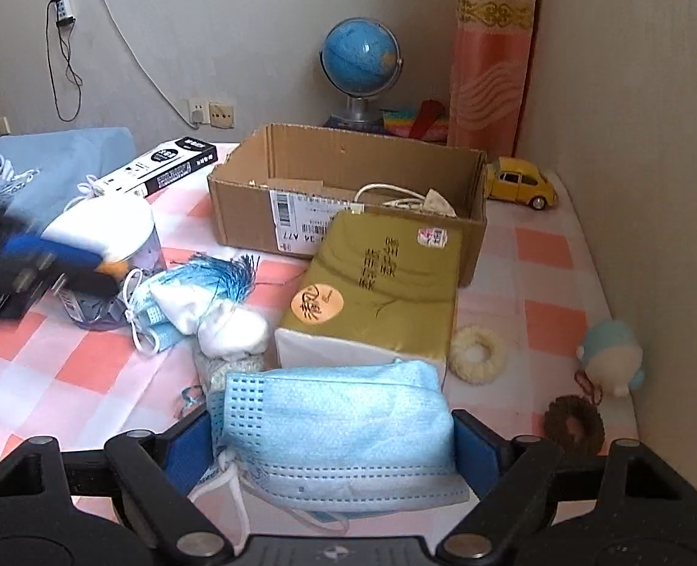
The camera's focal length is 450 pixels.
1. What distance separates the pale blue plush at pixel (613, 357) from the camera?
26.1cm
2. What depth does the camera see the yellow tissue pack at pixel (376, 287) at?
26.8cm
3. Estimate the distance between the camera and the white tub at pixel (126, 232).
30.3cm
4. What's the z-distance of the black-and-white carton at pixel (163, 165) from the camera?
50.2cm
